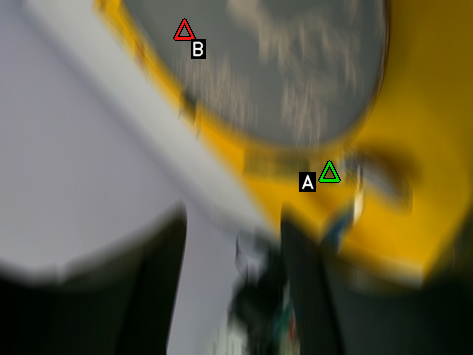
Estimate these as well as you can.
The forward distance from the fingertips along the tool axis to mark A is 0.069 m.
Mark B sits 0.152 m from the gripper's fingertips.
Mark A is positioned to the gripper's right.
